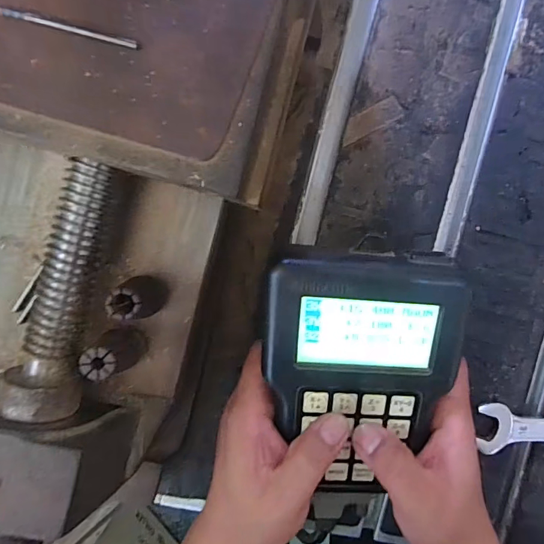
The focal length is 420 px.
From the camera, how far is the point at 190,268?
0.225 meters

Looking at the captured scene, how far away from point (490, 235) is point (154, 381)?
23.4 centimetres

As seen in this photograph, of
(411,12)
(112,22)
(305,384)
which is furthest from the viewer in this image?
(411,12)

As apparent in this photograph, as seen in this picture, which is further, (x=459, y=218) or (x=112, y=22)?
(x=459, y=218)

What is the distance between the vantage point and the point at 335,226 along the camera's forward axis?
282 millimetres

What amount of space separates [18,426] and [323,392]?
5.26 inches

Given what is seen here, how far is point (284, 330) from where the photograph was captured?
0.215m

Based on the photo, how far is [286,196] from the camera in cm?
28.2

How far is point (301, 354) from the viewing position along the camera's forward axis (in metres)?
0.220

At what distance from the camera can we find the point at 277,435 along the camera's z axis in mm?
230

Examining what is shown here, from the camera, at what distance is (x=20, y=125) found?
0.605ft

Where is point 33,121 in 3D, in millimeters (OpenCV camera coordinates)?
(-89, -58, 184)

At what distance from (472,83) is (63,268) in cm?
27.0

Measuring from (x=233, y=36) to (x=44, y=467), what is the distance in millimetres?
192

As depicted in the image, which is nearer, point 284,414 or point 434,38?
point 284,414

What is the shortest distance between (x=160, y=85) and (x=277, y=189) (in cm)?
11.6

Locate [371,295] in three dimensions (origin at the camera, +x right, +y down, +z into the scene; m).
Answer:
(0.052, 0.012, 0.204)

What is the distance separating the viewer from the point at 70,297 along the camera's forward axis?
0.207m

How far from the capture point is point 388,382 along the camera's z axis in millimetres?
216

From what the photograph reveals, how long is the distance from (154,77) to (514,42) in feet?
0.820

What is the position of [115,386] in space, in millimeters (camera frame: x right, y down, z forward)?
(-74, 58, 230)

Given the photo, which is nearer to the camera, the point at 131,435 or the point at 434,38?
the point at 131,435

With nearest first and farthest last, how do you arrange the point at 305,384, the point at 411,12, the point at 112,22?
the point at 112,22, the point at 305,384, the point at 411,12
